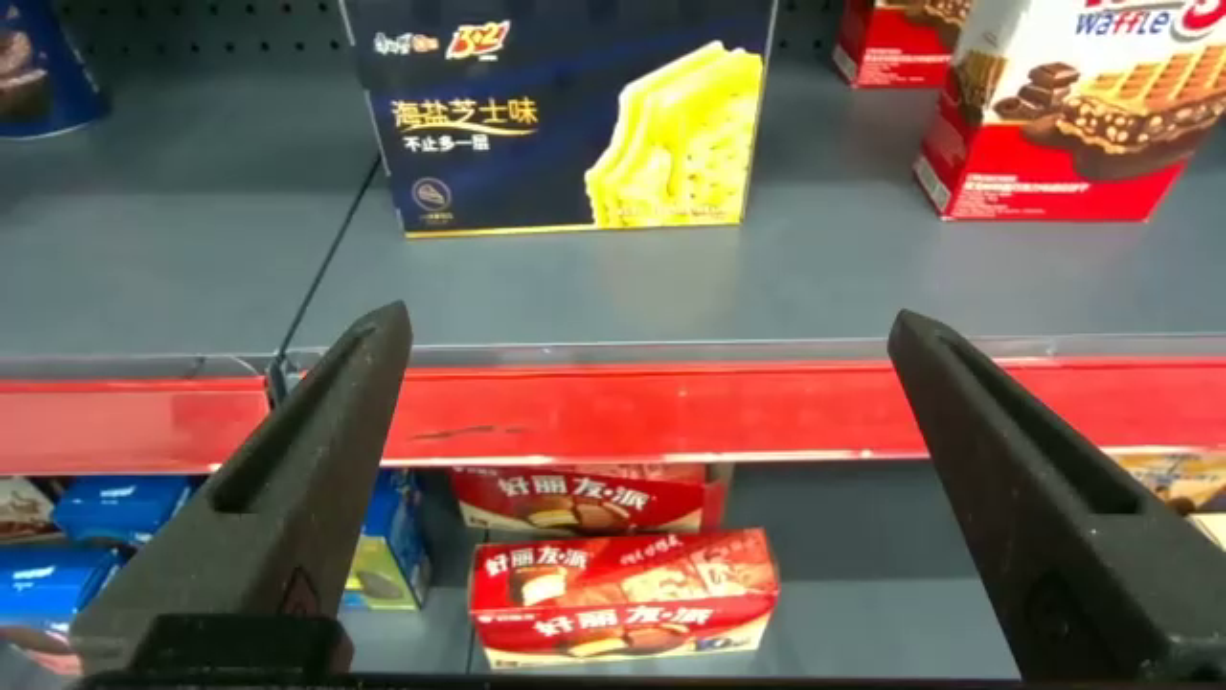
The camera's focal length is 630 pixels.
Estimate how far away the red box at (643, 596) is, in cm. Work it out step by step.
Physical span ≈ 24.2 cm
Edge pixels: (470, 608), (778, 588)
Span in the image = √((778 - 470)² + (608 - 588)²) = 309 px
Depth = focal length × physical span / span in the image = 630 × 24.2 / 309 = 49.3 cm
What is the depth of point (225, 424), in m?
0.243
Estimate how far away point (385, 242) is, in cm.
29.5
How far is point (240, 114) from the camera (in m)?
0.392
